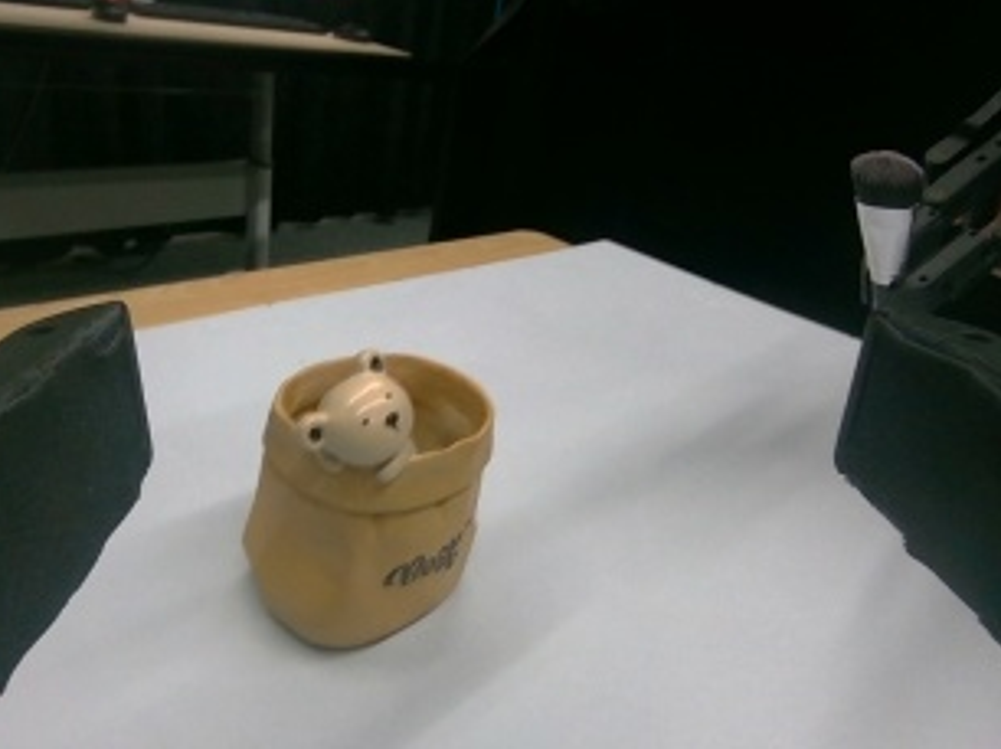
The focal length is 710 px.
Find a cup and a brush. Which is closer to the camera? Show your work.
Cup: at (374, 505), depth ≈ 21.9 cm
Brush: at (881, 210), depth ≈ 24.1 cm
Comparison: 21.9 < 24.1
Closer to the camera: cup
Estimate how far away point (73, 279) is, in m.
1.997
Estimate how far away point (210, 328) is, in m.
0.444
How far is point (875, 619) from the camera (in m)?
0.298
